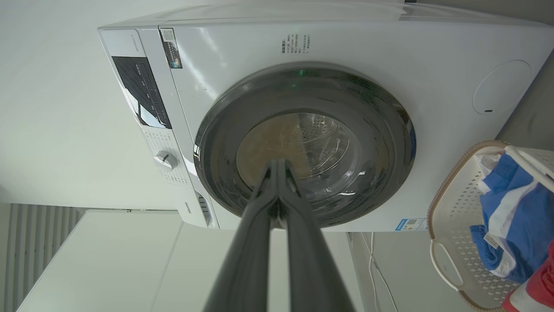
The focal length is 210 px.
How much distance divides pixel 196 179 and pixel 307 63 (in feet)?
1.329

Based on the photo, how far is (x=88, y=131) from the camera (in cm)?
119.6

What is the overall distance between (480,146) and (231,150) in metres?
0.493

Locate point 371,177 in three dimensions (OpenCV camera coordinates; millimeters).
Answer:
(230, 56, 511)

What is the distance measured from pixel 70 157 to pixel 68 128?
0.849ft

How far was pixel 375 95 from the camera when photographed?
36.6cm

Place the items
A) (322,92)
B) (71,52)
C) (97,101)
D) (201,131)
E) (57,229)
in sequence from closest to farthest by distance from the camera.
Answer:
1. (322,92)
2. (201,131)
3. (71,52)
4. (97,101)
5. (57,229)

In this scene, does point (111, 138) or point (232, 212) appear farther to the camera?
point (111, 138)

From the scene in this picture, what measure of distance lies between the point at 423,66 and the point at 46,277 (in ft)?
6.908

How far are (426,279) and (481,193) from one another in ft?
1.528

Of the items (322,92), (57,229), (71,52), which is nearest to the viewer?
(322,92)

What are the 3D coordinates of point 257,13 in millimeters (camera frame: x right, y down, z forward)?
(-35, -280, 424)

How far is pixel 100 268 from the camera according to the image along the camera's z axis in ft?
4.259

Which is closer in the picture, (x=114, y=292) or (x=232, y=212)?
(x=232, y=212)

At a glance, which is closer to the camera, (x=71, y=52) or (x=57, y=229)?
(x=71, y=52)

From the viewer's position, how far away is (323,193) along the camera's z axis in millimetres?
625

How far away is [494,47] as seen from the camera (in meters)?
0.352

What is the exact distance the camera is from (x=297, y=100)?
38.8 centimetres

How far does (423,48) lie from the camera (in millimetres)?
356

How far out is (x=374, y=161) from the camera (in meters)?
0.479

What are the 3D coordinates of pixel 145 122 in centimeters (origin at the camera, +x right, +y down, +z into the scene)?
(-29.9, -7.1, 48.9)

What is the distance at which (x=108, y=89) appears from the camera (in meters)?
1.036

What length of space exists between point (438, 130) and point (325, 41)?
322mm
